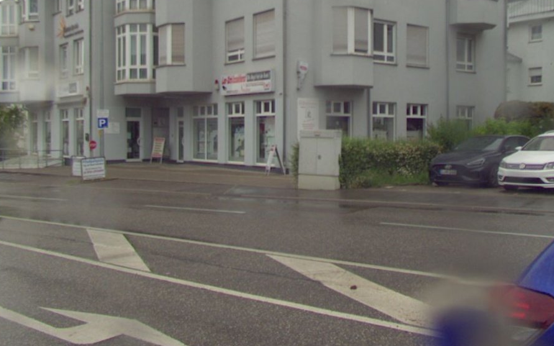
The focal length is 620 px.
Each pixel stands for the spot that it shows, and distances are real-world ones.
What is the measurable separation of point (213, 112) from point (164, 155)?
13.7ft

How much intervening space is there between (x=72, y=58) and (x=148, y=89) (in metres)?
5.87

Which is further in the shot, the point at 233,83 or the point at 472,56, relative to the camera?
the point at 472,56

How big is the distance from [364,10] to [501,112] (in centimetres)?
813

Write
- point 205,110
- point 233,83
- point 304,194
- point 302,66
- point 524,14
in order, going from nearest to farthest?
point 304,194, point 302,66, point 233,83, point 205,110, point 524,14

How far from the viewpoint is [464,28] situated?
27.7 meters

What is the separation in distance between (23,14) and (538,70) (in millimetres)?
31143

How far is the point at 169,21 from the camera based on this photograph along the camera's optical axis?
83.1 ft

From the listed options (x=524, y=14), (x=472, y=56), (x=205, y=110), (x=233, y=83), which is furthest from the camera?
(x=524, y=14)

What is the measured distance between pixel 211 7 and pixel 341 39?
21.8 feet

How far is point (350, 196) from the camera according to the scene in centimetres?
1664

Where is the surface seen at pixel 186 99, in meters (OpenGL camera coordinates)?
(-4.03, 3.21, -27.54)

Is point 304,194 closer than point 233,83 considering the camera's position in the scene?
Yes

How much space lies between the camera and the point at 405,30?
83.3 ft

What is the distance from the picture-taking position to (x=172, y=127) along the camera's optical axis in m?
29.0

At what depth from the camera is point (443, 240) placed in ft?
28.5

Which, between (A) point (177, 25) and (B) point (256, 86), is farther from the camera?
(A) point (177, 25)

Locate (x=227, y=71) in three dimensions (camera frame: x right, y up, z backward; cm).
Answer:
(-202, 401, -2502)

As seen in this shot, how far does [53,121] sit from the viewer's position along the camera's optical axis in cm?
3292

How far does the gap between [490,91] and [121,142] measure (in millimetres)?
17595

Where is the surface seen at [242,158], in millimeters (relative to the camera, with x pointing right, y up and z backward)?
(-1394, 591, -25254)

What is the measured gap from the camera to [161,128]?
30.5 m

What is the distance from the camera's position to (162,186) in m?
20.0
